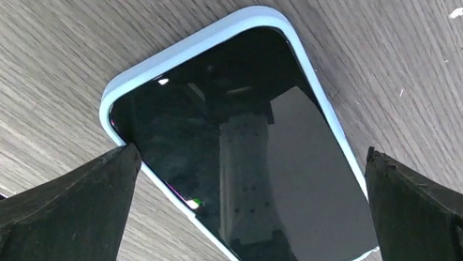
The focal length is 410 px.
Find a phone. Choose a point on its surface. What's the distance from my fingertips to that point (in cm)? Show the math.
Where the fingertips would meet: pixel (247, 157), depth ≈ 14.9 cm
Phone: pixel (219, 107), depth ≈ 14.7 cm
Ahead = object depth - fingertip depth = 14.7 - 14.9 = -0.2 cm
Right of the fingertips ≈ -1.0 cm
Down from the fingertips ≈ -1.8 cm
Distance = √(ahead² + right² + down²) = √((-0.2)² + (-1.0)² + (-1.8)²) = 2.1 cm
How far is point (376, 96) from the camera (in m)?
0.170
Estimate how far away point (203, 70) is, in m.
0.137
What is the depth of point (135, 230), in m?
0.191
